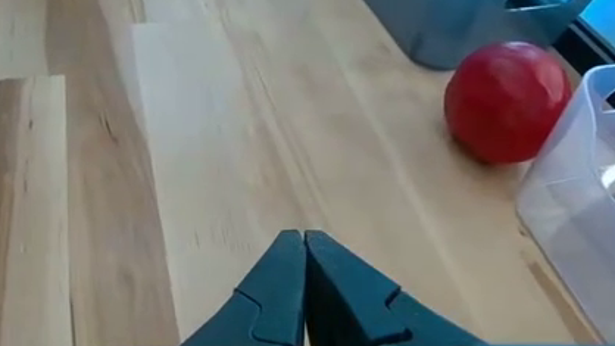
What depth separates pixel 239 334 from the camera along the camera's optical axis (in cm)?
6.0

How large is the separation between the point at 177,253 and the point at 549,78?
0.704ft

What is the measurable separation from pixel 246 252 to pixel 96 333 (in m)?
0.076

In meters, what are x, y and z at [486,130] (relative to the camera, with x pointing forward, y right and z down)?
(0.275, 0.099, -0.024)

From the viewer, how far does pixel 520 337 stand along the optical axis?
23.2 centimetres

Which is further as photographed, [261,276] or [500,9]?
[500,9]

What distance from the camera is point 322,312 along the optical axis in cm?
8.4

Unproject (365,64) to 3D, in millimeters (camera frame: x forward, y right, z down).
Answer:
(340, 40, -76)

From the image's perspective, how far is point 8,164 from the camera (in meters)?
0.235

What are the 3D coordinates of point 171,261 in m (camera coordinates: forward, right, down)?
(0.221, -0.065, 0.042)

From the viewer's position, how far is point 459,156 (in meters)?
0.299

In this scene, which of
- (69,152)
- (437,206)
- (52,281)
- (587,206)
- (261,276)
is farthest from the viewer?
(437,206)

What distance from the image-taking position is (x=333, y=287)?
0.078 metres

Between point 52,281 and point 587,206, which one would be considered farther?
point 587,206

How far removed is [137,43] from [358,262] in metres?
0.277

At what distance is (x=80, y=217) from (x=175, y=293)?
6.3 centimetres

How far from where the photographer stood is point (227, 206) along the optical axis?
0.804ft

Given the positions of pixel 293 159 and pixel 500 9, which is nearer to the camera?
pixel 293 159

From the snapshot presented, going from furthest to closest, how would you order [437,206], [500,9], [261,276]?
[500,9] → [437,206] → [261,276]

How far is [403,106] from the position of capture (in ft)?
1.046

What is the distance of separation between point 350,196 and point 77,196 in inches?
5.65

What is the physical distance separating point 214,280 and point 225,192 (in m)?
0.051

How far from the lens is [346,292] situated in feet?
0.245
